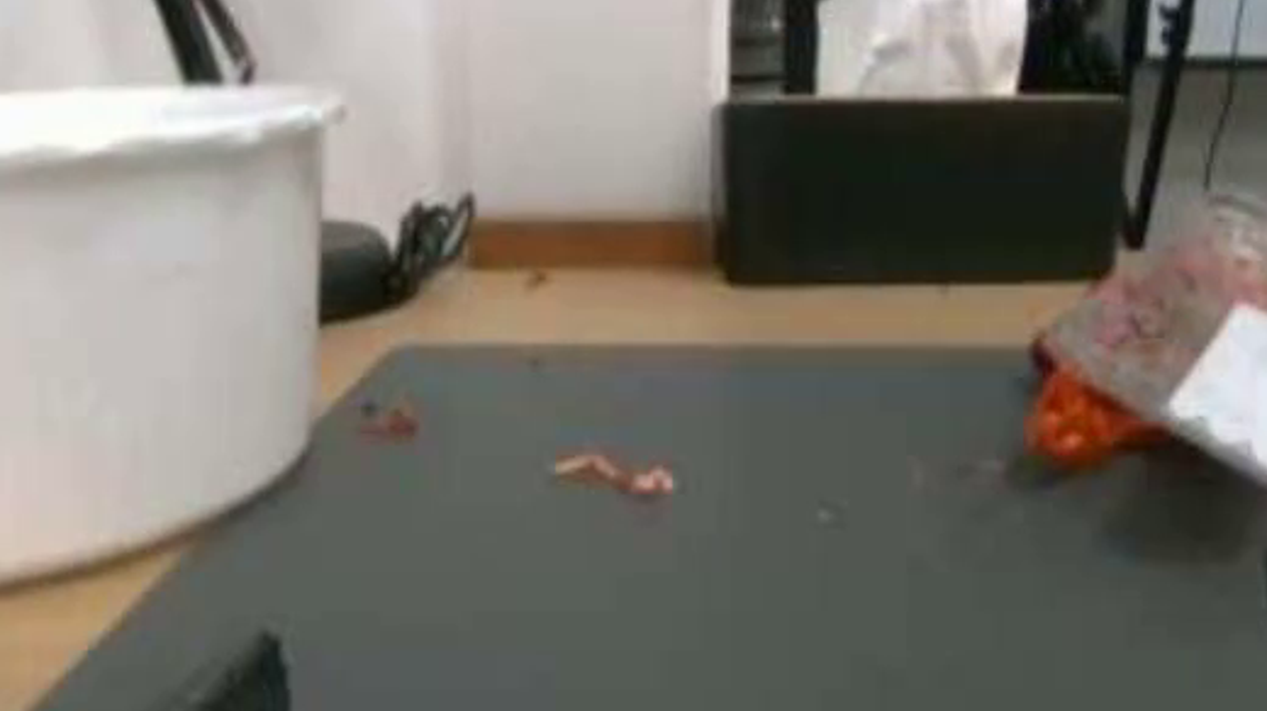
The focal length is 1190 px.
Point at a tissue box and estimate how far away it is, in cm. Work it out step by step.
Position in the image: (832, 188)
Edge pixels: (714, 192), (1121, 188)
Size in the image = √((1121 − 714)² + (192 − 188)²) = 407 px
Actual size ≈ 23.1 cm
Depth = focal length × actual size ÷ size in the image = 1190 × 23.1 ÷ 407 = 67.5 cm
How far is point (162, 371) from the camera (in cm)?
33.8
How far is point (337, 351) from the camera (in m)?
0.56
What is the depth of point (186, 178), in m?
0.32
